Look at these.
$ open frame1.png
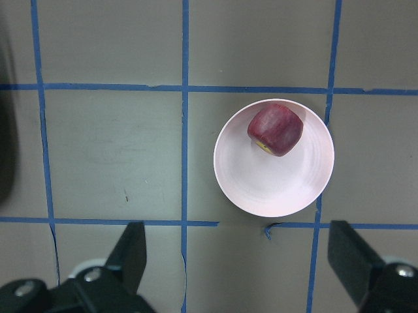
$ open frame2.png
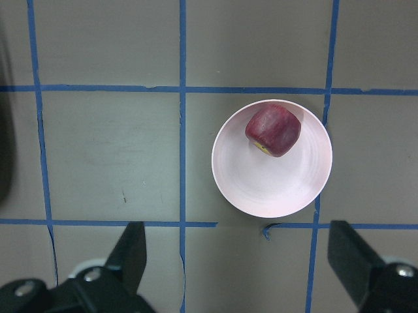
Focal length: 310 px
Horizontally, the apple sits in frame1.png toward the right.
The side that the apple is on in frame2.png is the right.
